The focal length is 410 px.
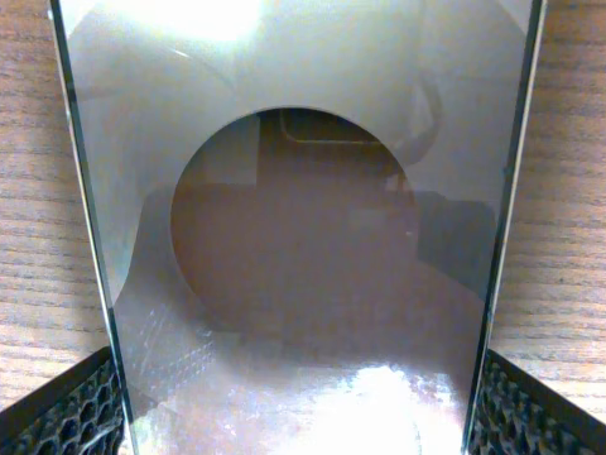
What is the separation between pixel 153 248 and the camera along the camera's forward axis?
7.8 cm

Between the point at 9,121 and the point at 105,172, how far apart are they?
0.024m

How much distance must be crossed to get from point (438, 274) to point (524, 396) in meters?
0.026

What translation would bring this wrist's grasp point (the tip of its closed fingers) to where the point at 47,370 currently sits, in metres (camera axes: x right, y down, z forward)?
(-0.059, 0.000, 0.001)

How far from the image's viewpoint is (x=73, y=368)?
0.079 m

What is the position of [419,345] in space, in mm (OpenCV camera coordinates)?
(24, 25, 86)

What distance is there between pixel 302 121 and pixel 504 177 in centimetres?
3.9

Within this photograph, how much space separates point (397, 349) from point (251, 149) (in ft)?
0.165

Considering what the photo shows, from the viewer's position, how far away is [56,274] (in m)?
0.088

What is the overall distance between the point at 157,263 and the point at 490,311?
2.76 inches

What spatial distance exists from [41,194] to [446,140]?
79mm

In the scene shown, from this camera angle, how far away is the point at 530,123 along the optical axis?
77 mm

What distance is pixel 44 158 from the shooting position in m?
0.080

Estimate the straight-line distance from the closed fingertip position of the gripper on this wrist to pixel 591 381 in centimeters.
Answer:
7.0

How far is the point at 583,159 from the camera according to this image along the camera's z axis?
3.11 inches

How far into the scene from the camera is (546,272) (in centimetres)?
8.7

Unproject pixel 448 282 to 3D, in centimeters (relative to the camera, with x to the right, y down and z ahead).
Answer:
(2.9, 1.1, 8.2)

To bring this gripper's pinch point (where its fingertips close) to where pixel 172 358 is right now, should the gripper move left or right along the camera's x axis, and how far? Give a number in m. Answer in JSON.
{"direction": "left", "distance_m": 0.026}

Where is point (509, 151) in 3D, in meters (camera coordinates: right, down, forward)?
(0.037, -0.014, 0.074)

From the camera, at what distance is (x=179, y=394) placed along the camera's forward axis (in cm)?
8.9

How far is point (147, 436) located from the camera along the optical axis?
0.305 ft
